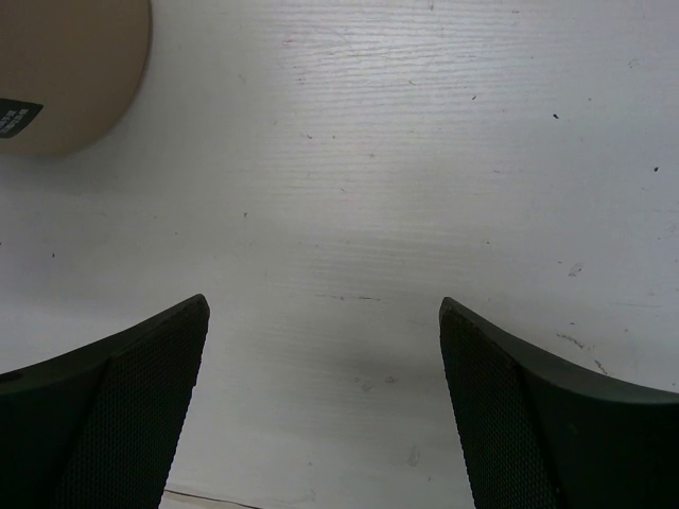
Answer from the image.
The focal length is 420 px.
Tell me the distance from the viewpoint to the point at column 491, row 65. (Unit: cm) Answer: 20.8 centimetres
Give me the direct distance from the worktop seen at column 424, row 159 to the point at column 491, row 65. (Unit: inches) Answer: 2.2 inches
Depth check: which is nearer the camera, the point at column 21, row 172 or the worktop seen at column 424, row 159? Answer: the worktop seen at column 424, row 159
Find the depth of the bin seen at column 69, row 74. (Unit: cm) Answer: 18.9 centimetres
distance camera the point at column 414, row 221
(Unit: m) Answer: 0.229 metres
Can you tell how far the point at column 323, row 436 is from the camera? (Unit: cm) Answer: 26.4 centimetres
